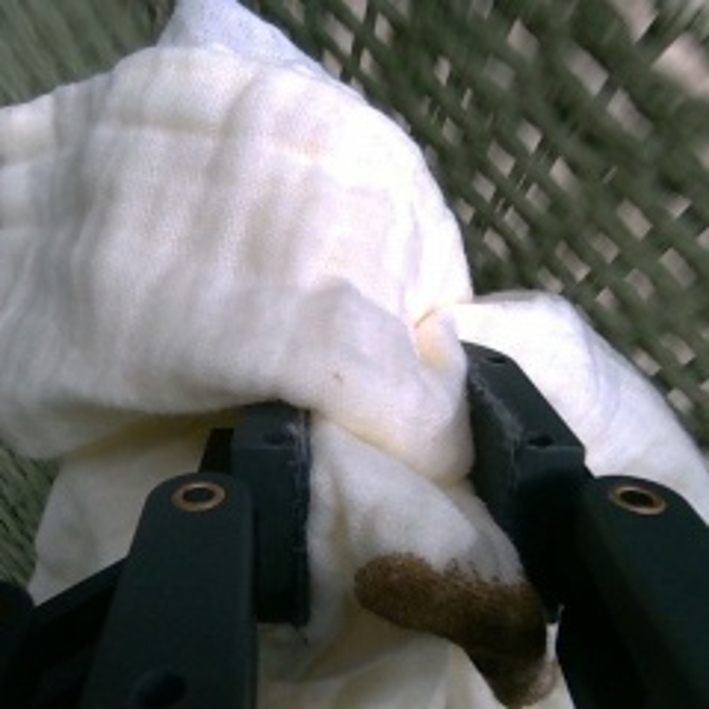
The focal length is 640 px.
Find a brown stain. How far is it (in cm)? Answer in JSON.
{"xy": [485, 612], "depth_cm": 7.4}
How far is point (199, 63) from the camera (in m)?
0.10
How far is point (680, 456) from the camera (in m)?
0.14
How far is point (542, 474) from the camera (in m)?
0.08
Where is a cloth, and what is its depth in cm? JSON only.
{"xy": [228, 258], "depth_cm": 9.6}
